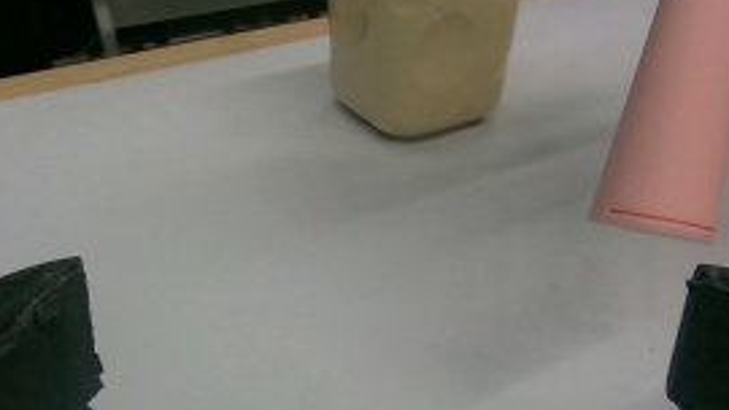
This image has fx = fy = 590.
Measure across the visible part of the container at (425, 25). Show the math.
True size ≈ 9.7 cm
Edges: (330, 37), (511, 37)
Size in pixels = 511 - 330 = 181 px
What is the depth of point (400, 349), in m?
0.212
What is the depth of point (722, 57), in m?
0.148
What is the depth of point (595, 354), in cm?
20.8
